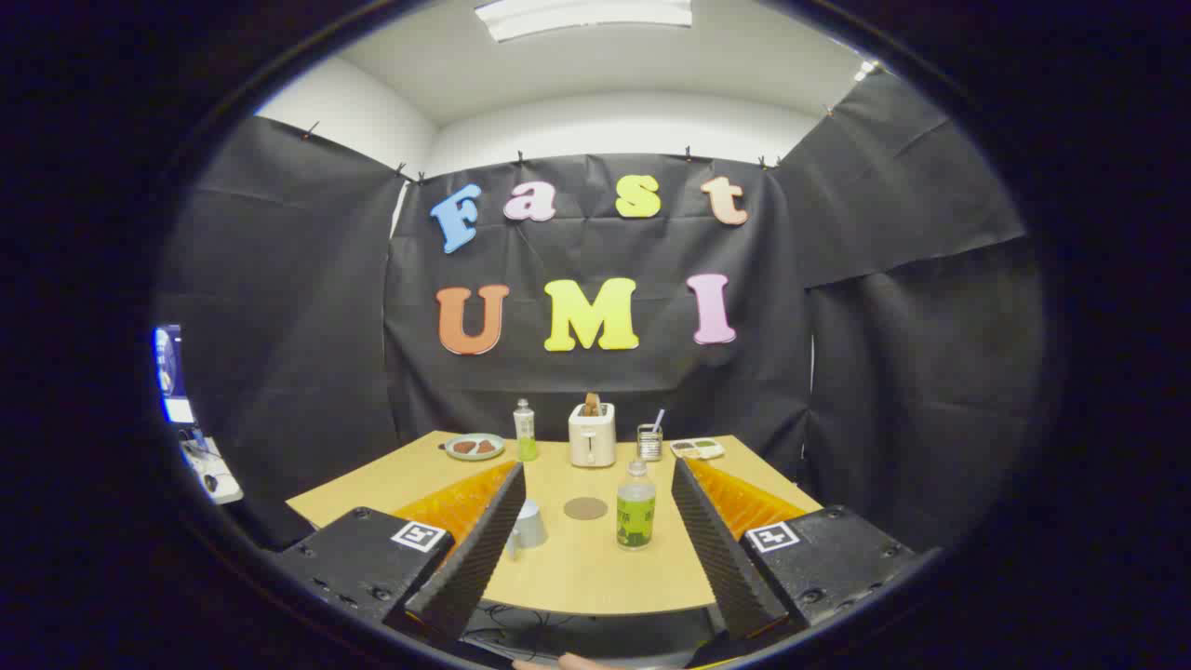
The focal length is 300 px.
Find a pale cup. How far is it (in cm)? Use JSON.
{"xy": [529, 524], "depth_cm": 38.7}
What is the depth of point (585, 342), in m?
1.09
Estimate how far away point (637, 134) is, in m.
1.18
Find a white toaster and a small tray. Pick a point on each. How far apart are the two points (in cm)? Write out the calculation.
White toaster: pixel (592, 435), depth ~ 76.0 cm
Small tray: pixel (698, 448), depth ~ 82.1 cm
Gap across the image ~ 32.7 cm
Depth gap = 82.1 - 76.0 = 6.1 cm
Straight-line distance = sqrt(gap across the image**2 + depth gap**2) = sqrt(32.7**2 + 6.1**2) = 33.3 cm
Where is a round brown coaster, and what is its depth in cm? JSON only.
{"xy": [585, 508], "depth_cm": 53.8}
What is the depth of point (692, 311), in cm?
107.3
